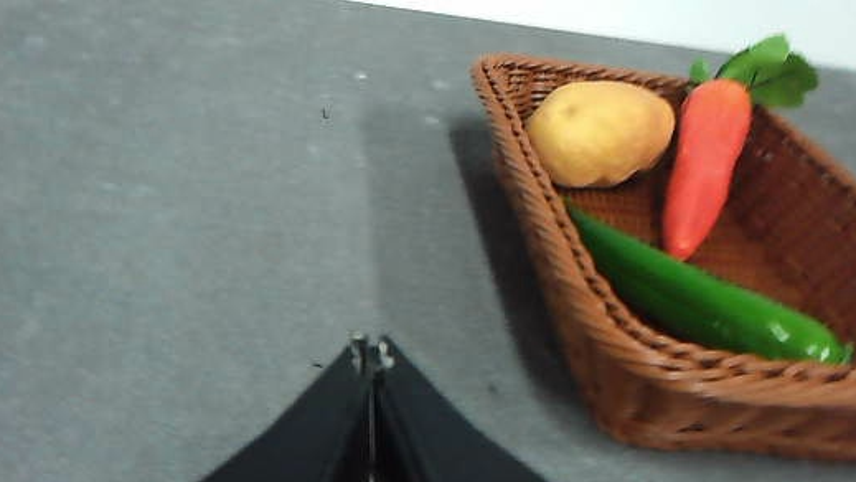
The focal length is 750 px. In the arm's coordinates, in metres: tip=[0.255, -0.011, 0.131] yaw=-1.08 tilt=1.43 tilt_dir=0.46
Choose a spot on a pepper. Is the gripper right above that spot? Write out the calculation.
Pepper: at (698, 299)
Going straight down, the gripper lands: below the picture
Gap right in the picture ≈ 0.157 m
Gap up in the picture ≈ 0.162 m
Picture right, in the arm's axes = (cos(yaw), sin(yaw)) = (cos(-1.08), sin(-1.08)) = (0.471, -0.882)
Picture up, in the arm's axes = (-sin(yaw), cos(yaw)) = (0.882, 0.471)
Move = gap right × picture right + gap up × picture up = 0.157 × (0.471, -0.882) + 0.162 × (0.882, 0.471) = (0.217, -0.062) m
Goal = tip + move = (0.255, -0.011) + (0.217, -0.062) = (0.472, -0.073) m
Length of the move = √(0.217² + (-0.062)²) = 0.226 m
Lined up (within 0.02 m)? 0.226 ≥ 0.02, so no
